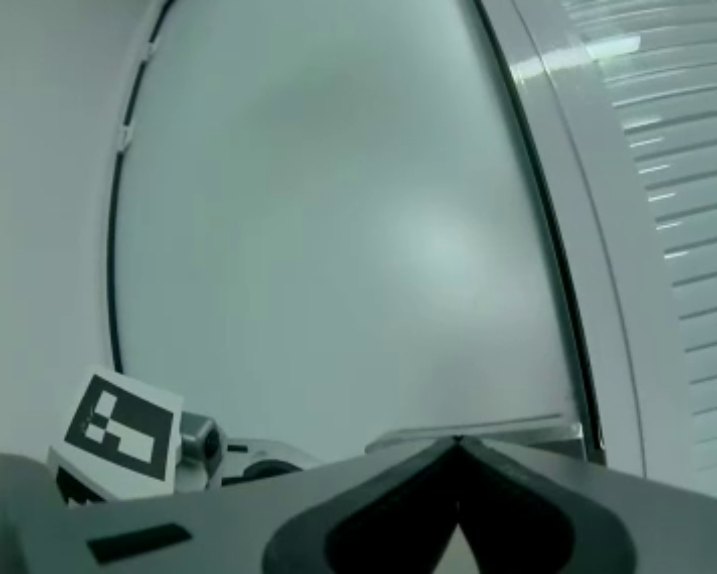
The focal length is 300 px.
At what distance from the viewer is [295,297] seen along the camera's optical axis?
30.8 cm

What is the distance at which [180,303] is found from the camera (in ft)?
1.508

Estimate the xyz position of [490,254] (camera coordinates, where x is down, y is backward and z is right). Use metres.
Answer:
(-0.023, -0.198, 0.091)

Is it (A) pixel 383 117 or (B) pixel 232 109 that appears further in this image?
(B) pixel 232 109

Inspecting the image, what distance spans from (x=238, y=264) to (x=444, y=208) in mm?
253

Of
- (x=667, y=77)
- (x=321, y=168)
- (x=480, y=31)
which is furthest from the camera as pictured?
(x=321, y=168)

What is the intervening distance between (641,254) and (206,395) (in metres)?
0.501

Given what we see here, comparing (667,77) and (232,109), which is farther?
(232,109)

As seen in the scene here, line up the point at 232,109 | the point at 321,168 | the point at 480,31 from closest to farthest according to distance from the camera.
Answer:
1. the point at 480,31
2. the point at 321,168
3. the point at 232,109

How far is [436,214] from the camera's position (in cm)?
22.3

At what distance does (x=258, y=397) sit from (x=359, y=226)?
0.735 ft

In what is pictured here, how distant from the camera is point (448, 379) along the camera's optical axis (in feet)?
0.707

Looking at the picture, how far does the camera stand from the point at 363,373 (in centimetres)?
26.1

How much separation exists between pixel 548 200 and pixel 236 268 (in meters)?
0.335

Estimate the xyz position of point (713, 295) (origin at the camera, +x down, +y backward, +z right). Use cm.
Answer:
(0.5, -10.0, 20.5)

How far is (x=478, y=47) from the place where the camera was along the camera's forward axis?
204 millimetres

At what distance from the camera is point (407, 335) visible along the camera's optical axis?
23.5 cm

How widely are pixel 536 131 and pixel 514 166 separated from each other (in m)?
0.035

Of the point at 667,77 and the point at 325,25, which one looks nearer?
the point at 667,77

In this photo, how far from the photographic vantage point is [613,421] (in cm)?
12.4

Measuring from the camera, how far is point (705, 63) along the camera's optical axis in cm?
9.0

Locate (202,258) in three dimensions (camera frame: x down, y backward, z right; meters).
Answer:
(-0.037, -0.419, -0.212)

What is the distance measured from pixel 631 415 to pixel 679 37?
27.5cm
